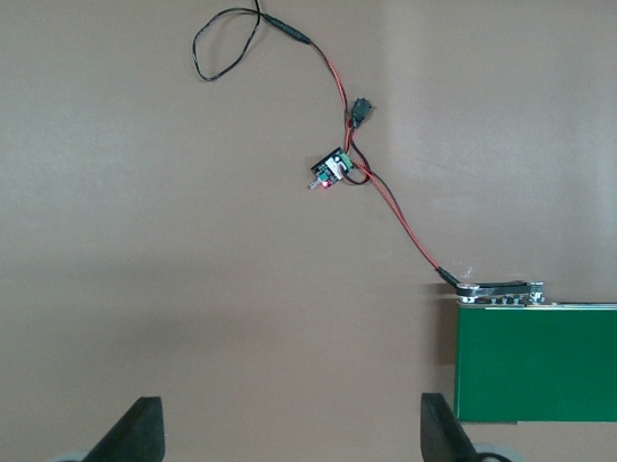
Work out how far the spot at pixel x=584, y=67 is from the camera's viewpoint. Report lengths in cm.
About 58 centimetres.
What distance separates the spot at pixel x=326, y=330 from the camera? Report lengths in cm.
About 61 centimetres.
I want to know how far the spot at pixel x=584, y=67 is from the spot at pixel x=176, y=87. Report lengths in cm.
About 55 centimetres.
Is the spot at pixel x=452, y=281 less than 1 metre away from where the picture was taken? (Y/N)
Y.
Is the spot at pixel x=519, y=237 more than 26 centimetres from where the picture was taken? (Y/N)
Y.
